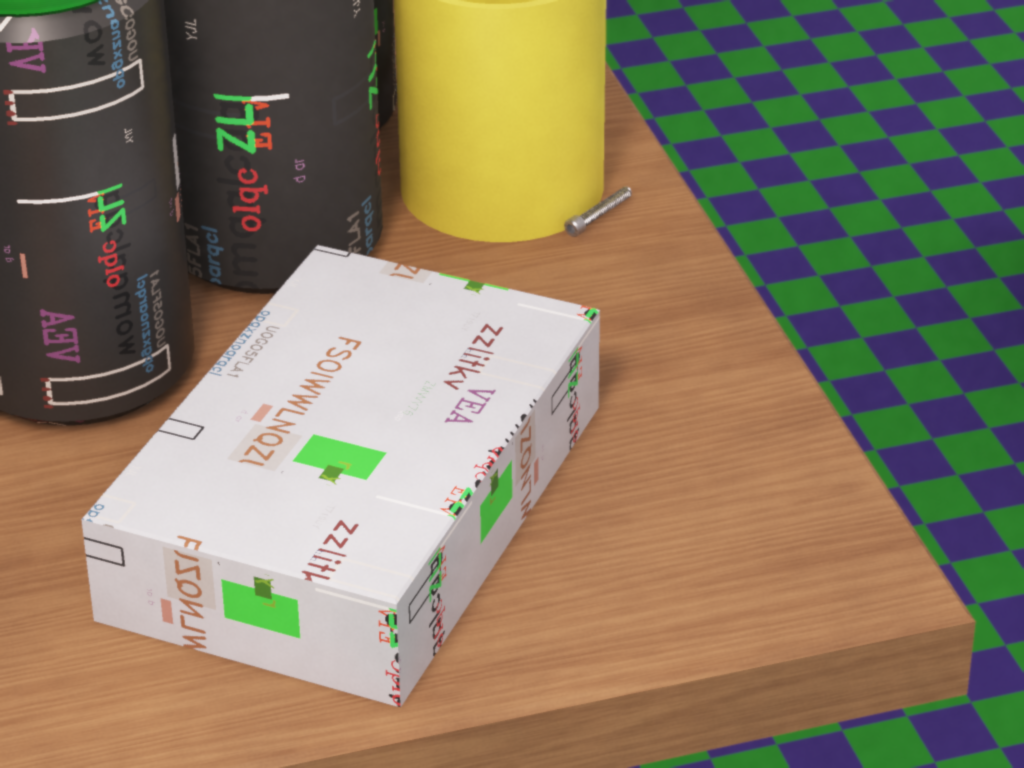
Prompt: The bolt at pixel (595,212) nearer to the lens than the box at pixel (346,473)?
Response: Nope

Prompt: How far away from the viewer does pixel (346,397) sit? Answer in a sentence.
Response: The distance from the camera to pixel (346,397) is 0.778 meters.

Prompt: Length of the straight line joining the box at pixel (346,473) and the bolt at pixel (595,212)? Answer in a sentence.
Response: Going straight from the box at pixel (346,473) to the bolt at pixel (595,212) covers 0.193 meters.

Prompt: Is distance camera to pixel (264,198) smaller than 0.5 meters?
Response: Nope

Prompt: Ranking pixel (602,608) and pixel (496,125) by distance from the camera, which comes out farther? Answer in a sentence.
Response: In this photo, of pixel (602,608) and pixel (496,125), the more distant one is pixel (496,125).

Prompt: Pick the nearer of pixel (648,541) and pixel (391,94). Answer in a sentence.
Response: Between pixel (648,541) and pixel (391,94), the one closer to the camera is pixel (648,541).

